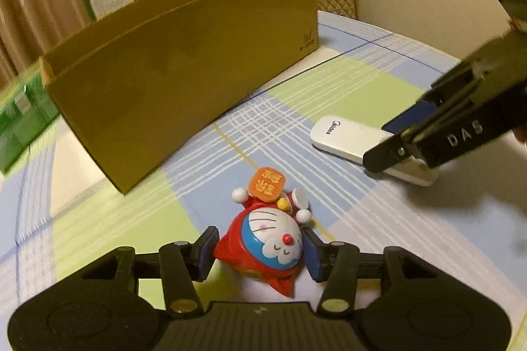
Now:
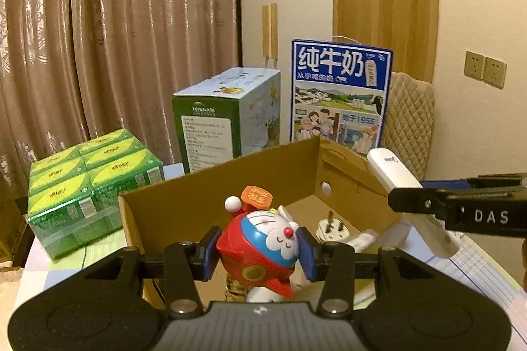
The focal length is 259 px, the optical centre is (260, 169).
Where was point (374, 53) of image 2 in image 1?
out of view
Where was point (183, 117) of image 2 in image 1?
[92, 0]
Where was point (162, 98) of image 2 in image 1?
hidden
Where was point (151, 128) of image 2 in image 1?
hidden
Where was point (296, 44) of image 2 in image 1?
out of view
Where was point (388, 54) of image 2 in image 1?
out of view
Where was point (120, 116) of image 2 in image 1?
hidden
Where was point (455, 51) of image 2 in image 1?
out of view
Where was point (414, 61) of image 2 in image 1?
out of view
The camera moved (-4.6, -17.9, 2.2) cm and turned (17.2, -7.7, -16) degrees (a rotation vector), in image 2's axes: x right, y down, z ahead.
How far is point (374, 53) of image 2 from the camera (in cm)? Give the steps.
In image 1: out of view, so can't triangulate
Depth by eye: about 47.4 cm
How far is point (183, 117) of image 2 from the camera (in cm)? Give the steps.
In image 1: (92, 0)
Lens distortion: too large to triangulate
Depth by eye: about 42.6 cm
